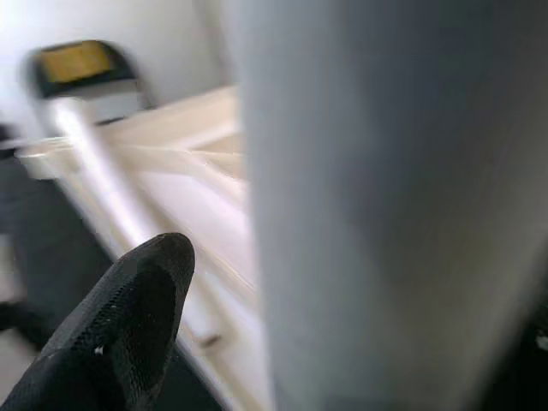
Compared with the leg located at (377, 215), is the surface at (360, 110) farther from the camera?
yes
